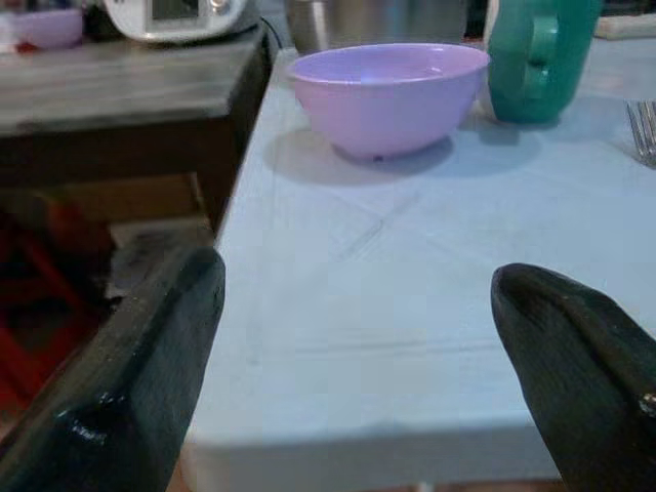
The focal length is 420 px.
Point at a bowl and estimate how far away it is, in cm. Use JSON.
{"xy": [385, 92], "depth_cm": 24.7}
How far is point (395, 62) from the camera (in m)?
0.355
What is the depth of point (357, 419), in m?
0.139
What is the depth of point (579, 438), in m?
0.069
